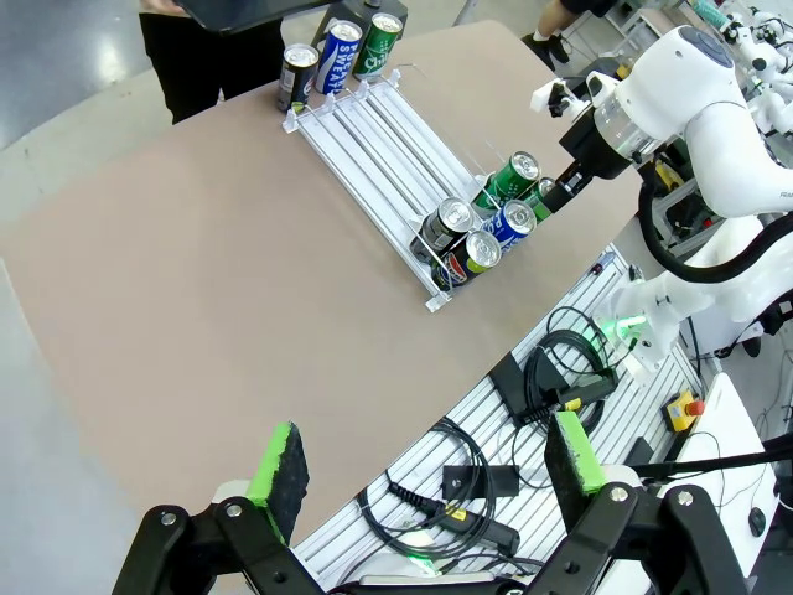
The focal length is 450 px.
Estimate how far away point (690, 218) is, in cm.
218.3
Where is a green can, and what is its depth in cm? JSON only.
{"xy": [516, 179], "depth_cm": 61.8}
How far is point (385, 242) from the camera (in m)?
0.665
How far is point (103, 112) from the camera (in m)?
1.461
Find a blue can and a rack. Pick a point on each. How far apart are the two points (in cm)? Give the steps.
Blue can: pixel (513, 222), depth: about 57.7 cm
Rack: pixel (387, 155), depth: about 70.8 cm
Offset across the image: about 21.6 cm
Depth offset = 70.8 - 57.7 = 13.1 cm
Distance = sqrt(offset across the image^2 + depth offset^2) = sqrt(21.6^2 + 13.1^2) = 25.3 cm
